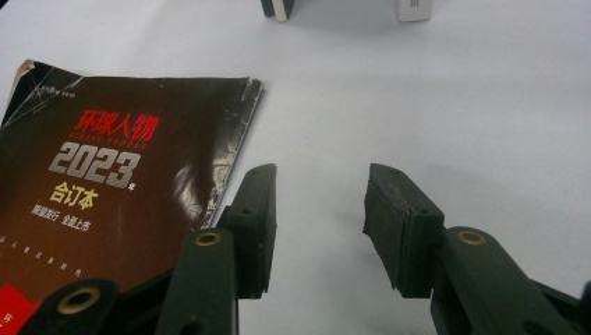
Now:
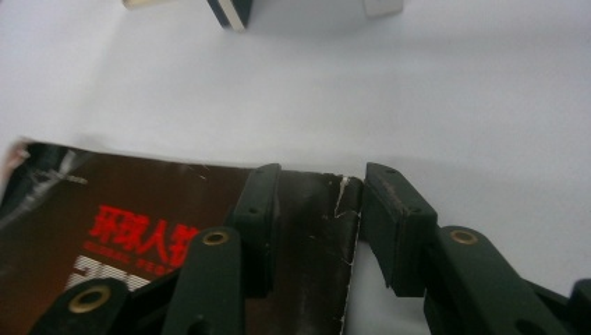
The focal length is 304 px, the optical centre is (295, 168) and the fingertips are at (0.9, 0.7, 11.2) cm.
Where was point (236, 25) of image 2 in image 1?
[279, 16]
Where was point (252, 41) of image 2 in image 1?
[293, 31]
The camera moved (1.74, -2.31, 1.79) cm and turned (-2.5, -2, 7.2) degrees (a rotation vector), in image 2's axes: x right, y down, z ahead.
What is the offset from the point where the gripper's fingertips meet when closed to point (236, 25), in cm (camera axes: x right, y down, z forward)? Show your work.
In image 1: (279, 16)
Lens distortion: small
With the camera's turn undone = (279, 16) rotated by (2.5, 2, -7.2) degrees = (269, 2)
Disparity in x = 269 - 236 = 33 px
Pixels from centre = 269 - 295 = -26 px
Depth = (focal length * move right - pixels from centre * move ahead) / disparity = (304 * 1.74 - (-26) * 1.79) / 33 = (528.96 - (-46.54)) / 33 = 575.5 / 33 = 17.4 cm
Right of the camera = (x - centre x) * depth / focal length = (236 - 295) * 17.4 / 304 = -3.4 cm
Down from the camera = (y - centre y) * depth / focal length = (25 - 168) * 17.4 / 304 = -8.2 cm
From the fingertips = (right, down, depth) - fingertips = (-3.4, -8.2, 17.4) - (0.9, 0.7, 11.2) = (-4.3, -8.9, 6.2) cm
Between the fingers? no
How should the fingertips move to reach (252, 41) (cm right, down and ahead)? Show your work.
In image 1: (293, 31)
Lens distortion: small
With the camera's turn undone = (293, 31) rotated by (2.5, 2, -7.2) degrees = (285, 16)
Disparity in x = 285 - 252 = 33 px
Pixels from centre = 285 - 295 = -10 px
Depth = (focal length * move right - pixels from centre * move ahead) / disparity = (304 * 1.74 - (-10) * 1.79) / 33 = (528.96 - (-17.9)) / 33 = 546.86 / 33 = 16.6 cm
Right of the camera = (x - centre x) * depth / focal length = (252 - 295) * 16.6 / 304 = -2.3 cm
Down from the camera = (y - centre y) * depth / focal length = (41 - 168) * 16.6 / 304 = -6.9 cm
From the fingertips = (right, down, depth) - fingertips = (-2.3, -6.9, 16.6) - (0.9, 0.7, 11.2) = (-3.2, -7.6, 5.4) cm
Between the fingers? no
